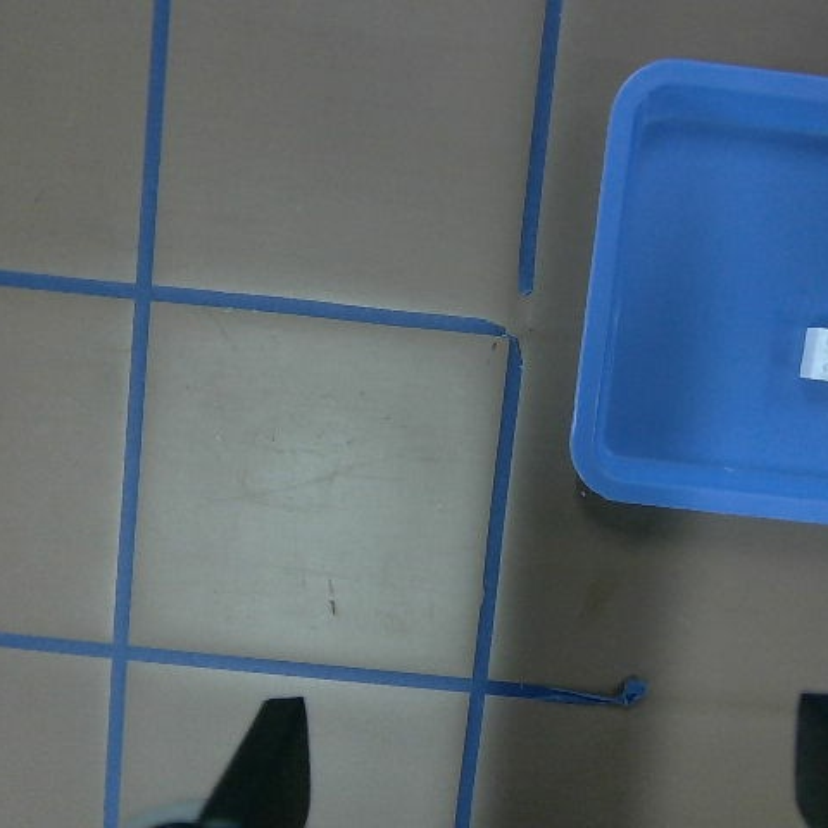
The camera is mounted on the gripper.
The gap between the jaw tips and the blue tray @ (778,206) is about 43cm.
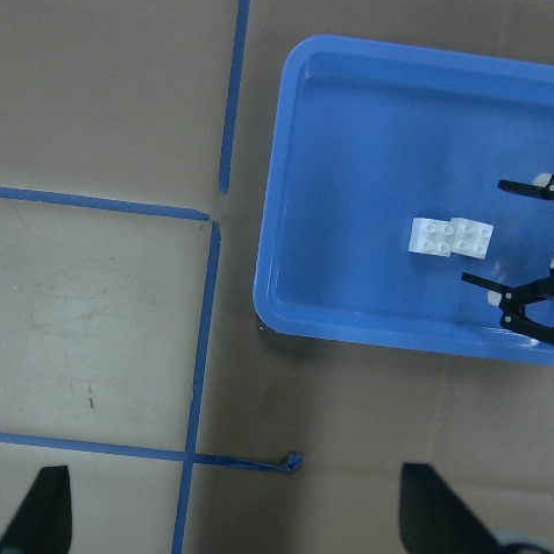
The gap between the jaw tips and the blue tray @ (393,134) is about 43cm.
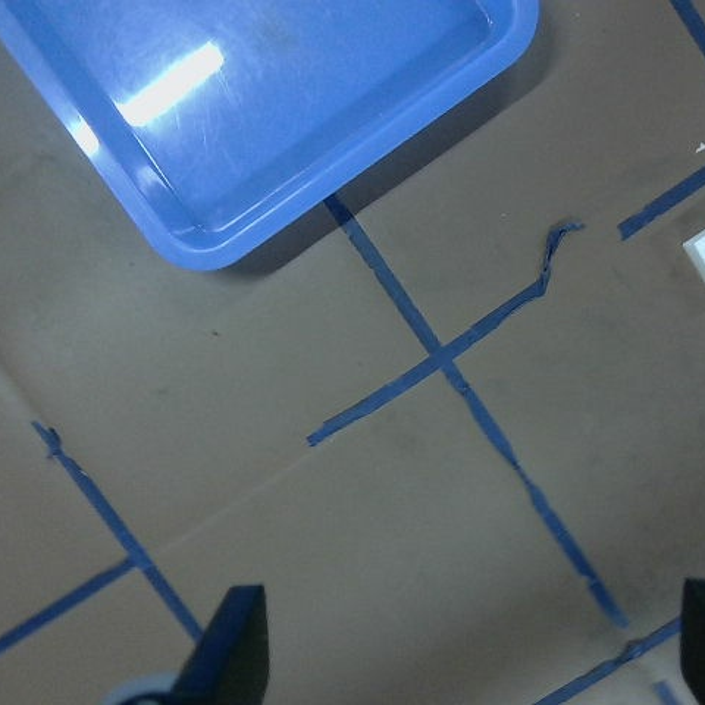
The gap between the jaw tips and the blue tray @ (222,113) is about 35cm.
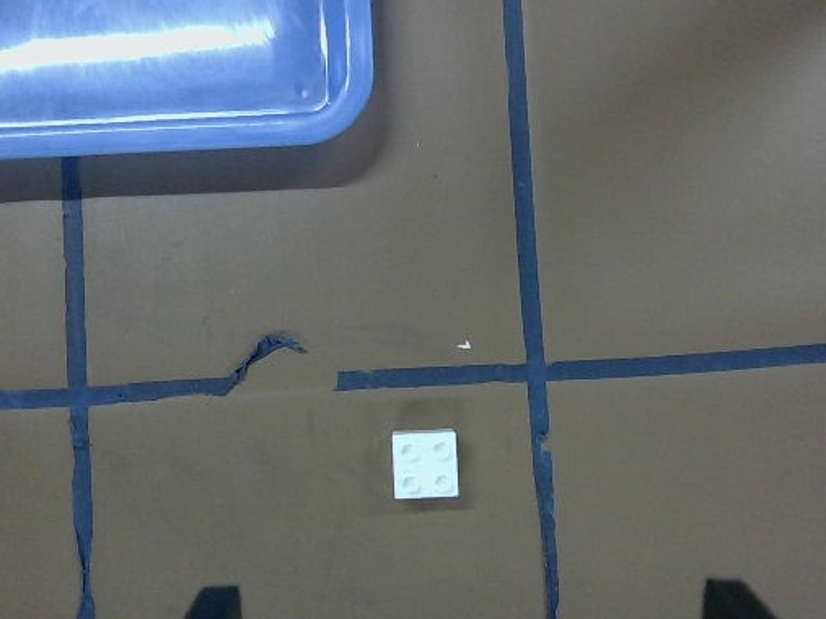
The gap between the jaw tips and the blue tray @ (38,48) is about 38cm.
